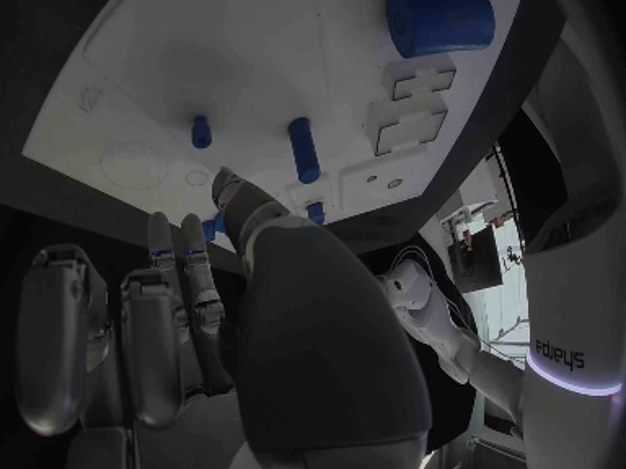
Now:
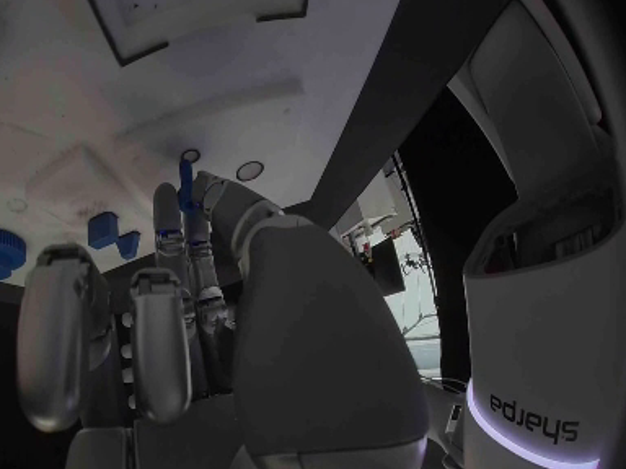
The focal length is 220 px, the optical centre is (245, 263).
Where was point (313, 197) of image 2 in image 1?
[424, 192]
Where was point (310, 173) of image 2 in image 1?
[425, 180]
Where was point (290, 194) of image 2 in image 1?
[411, 192]
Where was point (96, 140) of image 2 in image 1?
[336, 168]
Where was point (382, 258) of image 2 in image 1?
[481, 247]
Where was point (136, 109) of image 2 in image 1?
[358, 158]
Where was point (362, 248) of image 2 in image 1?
[462, 235]
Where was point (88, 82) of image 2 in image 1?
[347, 147]
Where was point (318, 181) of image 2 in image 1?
[429, 184]
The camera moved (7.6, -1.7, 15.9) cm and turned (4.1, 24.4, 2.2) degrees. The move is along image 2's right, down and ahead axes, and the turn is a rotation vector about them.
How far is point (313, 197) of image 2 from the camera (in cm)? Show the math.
Same point in image 1: (424, 192)
Lens distortion: too large to triangulate
Depth by eye: about 27.6 cm
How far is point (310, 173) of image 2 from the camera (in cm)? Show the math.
Same point in image 1: (425, 180)
Lens distortion: too large to triangulate
Depth by eye: about 21.1 cm
